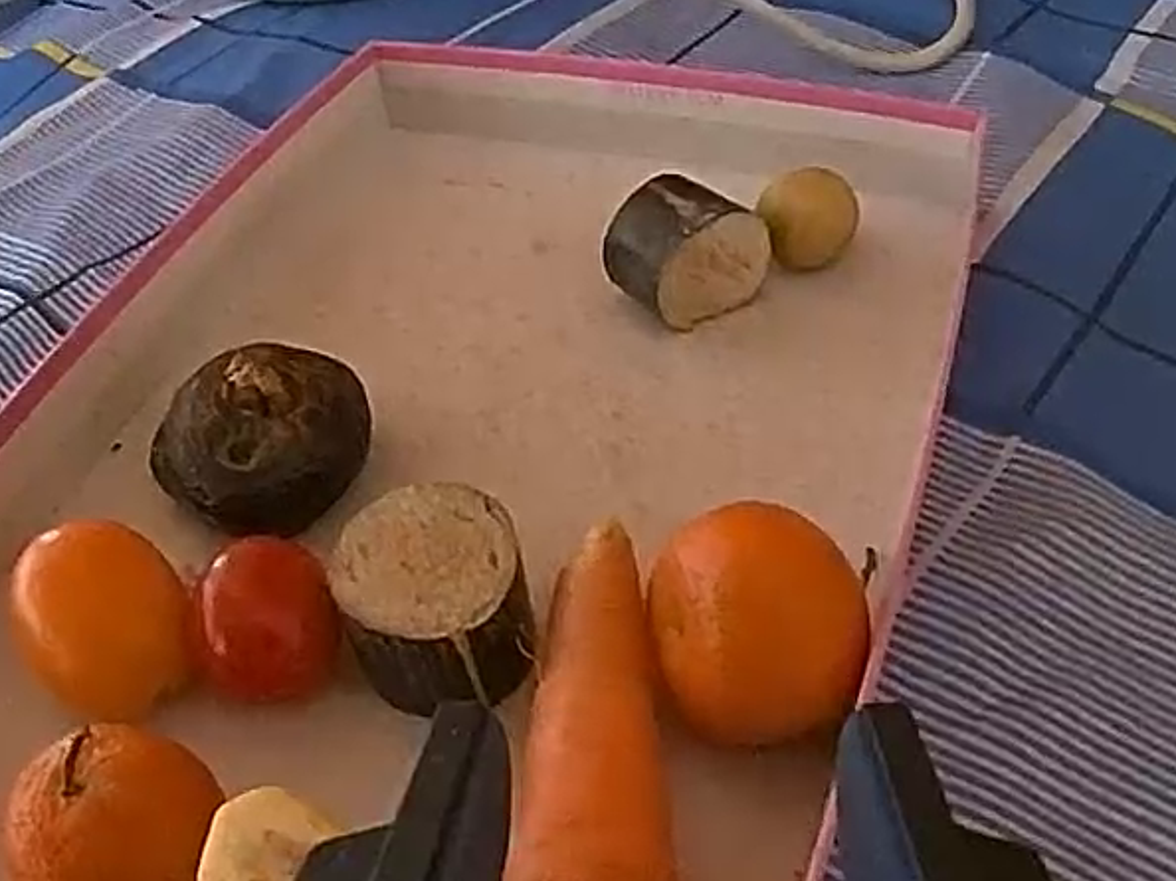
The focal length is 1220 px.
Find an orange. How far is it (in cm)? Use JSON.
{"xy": [763, 626], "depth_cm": 19.1}
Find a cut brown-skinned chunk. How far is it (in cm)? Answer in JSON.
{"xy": [436, 596], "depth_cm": 20.4}
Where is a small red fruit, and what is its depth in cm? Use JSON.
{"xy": [268, 620], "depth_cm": 20.7}
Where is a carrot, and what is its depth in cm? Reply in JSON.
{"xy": [590, 814], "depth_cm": 17.5}
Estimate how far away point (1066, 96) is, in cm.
37.4
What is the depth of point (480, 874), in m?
0.099
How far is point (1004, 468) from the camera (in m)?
0.261
